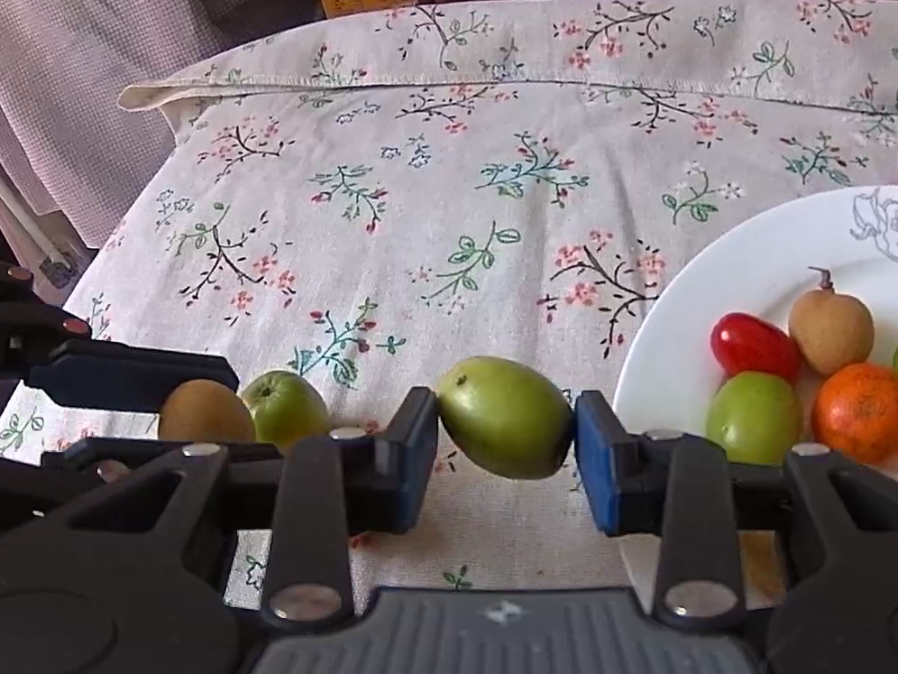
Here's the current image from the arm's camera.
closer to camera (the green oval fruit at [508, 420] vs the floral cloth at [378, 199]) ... the green oval fruit
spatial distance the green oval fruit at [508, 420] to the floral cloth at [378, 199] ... 17.8 centimetres
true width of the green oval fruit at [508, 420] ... 3.0 centimetres
